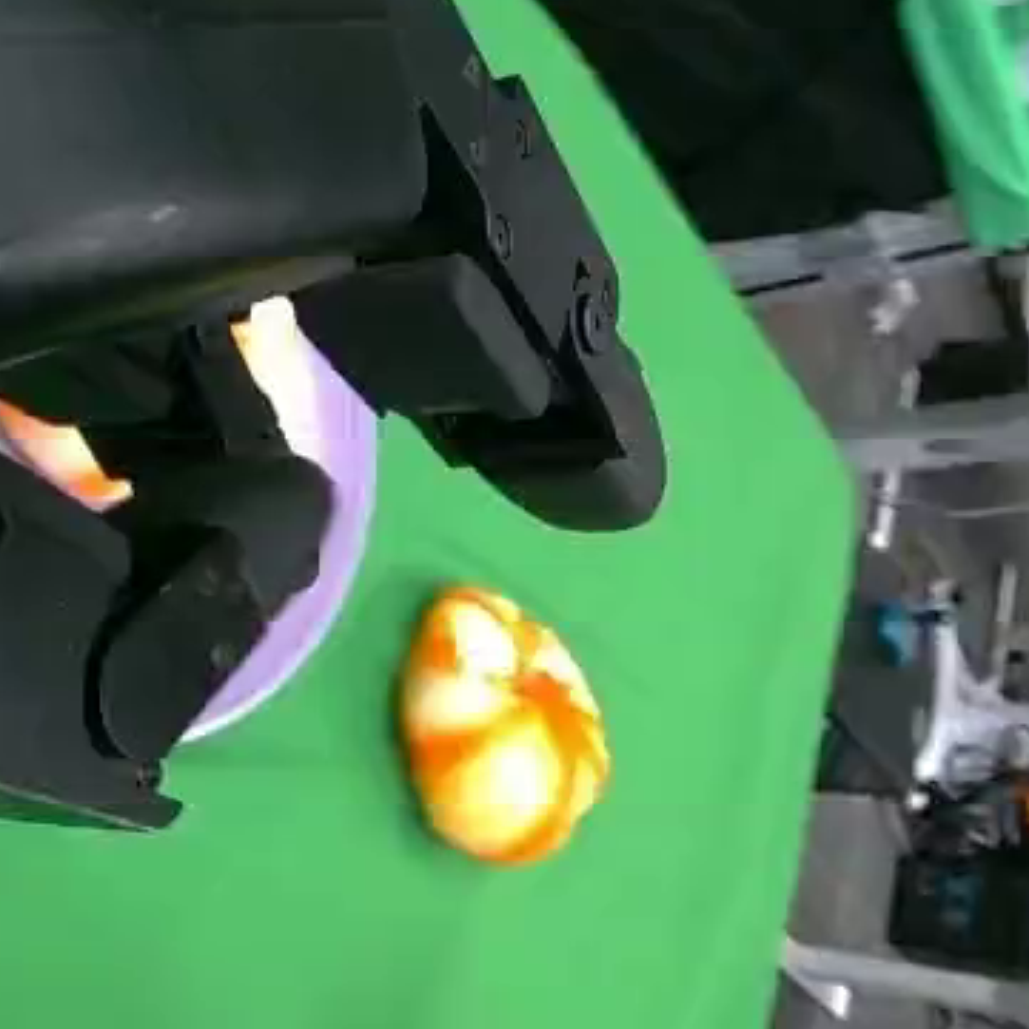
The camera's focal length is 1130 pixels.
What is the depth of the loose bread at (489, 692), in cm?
42.6
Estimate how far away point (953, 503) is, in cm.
309.1
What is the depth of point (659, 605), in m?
0.575
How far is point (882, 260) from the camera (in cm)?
101.2
